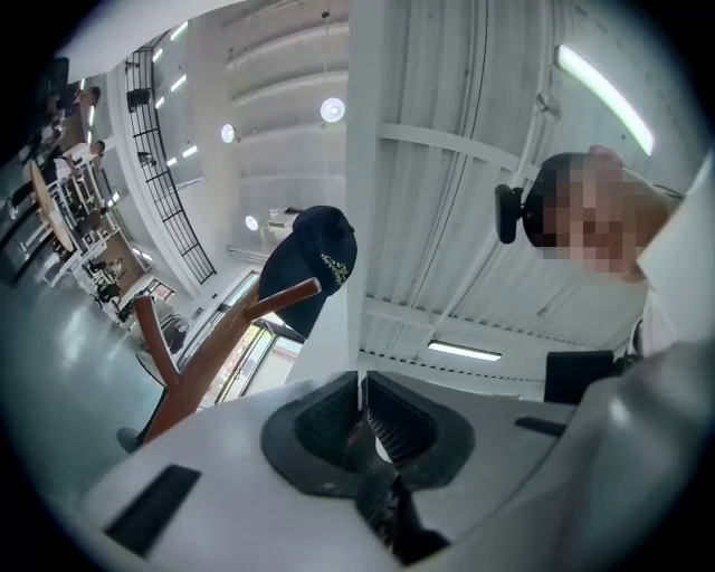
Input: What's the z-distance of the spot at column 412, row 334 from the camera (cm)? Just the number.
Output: 292
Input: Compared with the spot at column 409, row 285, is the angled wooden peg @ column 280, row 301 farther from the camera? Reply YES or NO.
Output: NO
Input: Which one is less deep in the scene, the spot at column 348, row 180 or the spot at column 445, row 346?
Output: spot at column 348, row 180
